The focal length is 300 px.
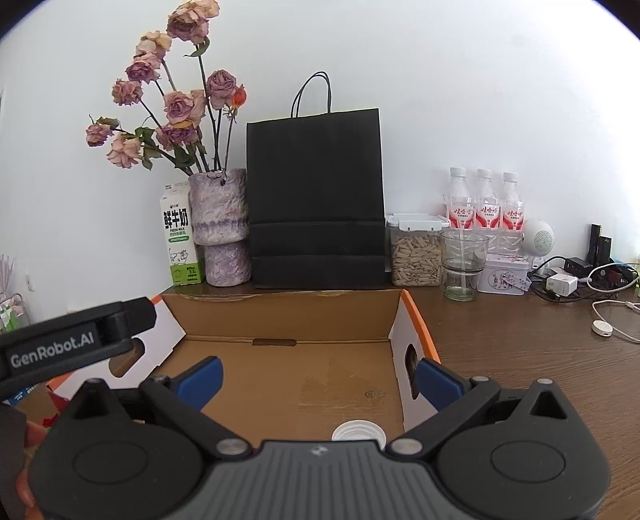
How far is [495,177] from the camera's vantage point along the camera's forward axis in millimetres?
518

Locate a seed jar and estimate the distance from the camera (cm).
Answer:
[416,256], 51.3 cm

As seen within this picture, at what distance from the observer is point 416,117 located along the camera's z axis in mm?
514

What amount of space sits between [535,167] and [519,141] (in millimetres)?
69

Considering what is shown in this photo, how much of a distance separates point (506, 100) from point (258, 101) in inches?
21.59

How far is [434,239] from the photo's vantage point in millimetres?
496

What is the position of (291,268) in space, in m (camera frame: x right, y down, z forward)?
(-0.056, -0.038, 0.555)

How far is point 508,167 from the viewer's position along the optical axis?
1.670 feet

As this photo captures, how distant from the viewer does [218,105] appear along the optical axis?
418 millimetres

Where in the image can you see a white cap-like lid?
(359, 432)

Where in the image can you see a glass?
(462, 264)

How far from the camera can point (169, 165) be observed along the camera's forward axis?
25.13 inches

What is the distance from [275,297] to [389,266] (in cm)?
27.4

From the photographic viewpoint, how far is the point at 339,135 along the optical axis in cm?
46.4

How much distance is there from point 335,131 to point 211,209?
27.2 centimetres

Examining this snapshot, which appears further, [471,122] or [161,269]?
[161,269]

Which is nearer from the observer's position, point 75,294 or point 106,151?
point 106,151

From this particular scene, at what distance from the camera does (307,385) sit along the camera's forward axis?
298 millimetres

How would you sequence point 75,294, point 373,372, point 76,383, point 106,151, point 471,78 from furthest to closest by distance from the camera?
point 75,294, point 106,151, point 471,78, point 373,372, point 76,383

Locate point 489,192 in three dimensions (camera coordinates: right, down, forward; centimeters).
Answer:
(33.9, -19.4, 50.6)

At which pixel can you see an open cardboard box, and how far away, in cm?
(280,312), 36.5 cm
